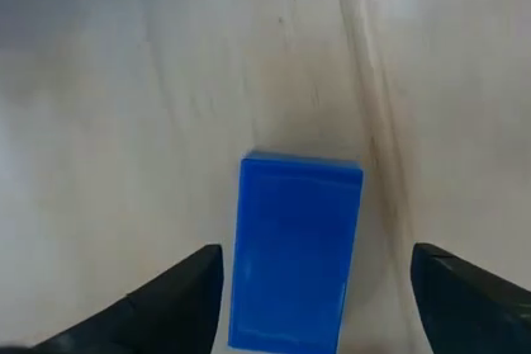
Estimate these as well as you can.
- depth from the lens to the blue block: 115 mm
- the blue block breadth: 33 mm
